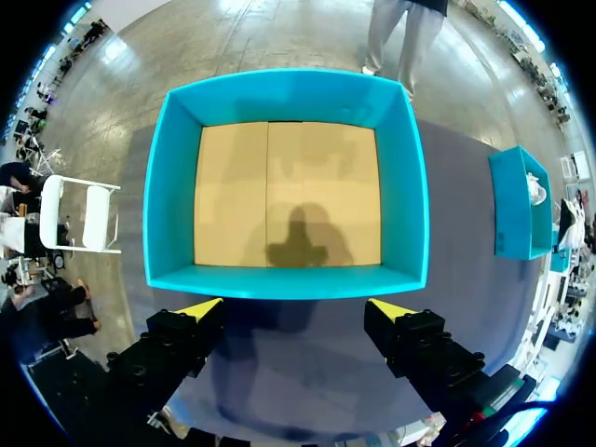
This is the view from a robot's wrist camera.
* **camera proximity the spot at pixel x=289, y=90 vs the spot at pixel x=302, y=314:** the spot at pixel x=289, y=90
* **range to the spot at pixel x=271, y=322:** 345 millimeters
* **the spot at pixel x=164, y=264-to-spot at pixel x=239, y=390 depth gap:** 102 millimeters
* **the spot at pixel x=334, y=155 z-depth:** 343 millimeters
